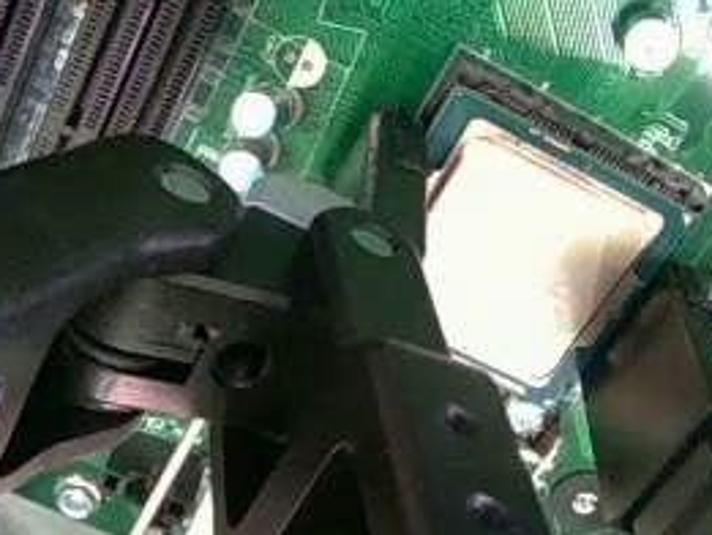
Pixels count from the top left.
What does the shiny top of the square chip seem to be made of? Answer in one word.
Metal
distance camera the point at (541, 386)
about 16.4 centimeters
Which is the far one, the point at (246, 85) or the point at (702, 487)?
the point at (246, 85)
Tell me how far into the scene the cpu @ (546, 236) sits, measured from the camera.
about 14.6 centimeters
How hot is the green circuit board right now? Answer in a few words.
Can't tell from the photo
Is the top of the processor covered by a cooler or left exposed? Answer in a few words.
Left exposed
